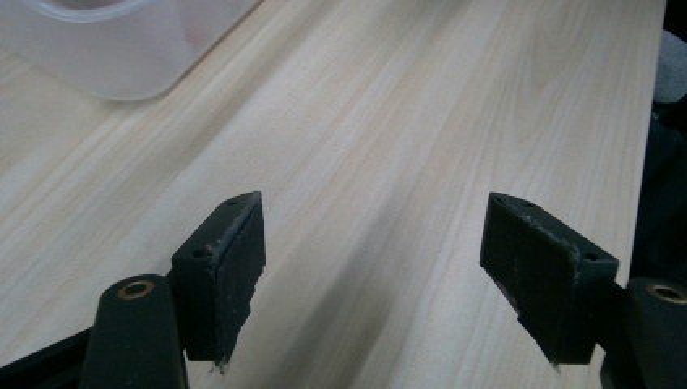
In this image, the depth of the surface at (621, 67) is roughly 8.7 inches.
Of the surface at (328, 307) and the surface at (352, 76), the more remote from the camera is the surface at (352, 76).
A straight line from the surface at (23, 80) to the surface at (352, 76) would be 5.4 inches long.
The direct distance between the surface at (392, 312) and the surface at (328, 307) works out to 1.0 inches.
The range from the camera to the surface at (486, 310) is 5.5 inches.
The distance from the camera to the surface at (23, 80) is 5.4 inches.
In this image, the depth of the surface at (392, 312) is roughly 5.2 inches.
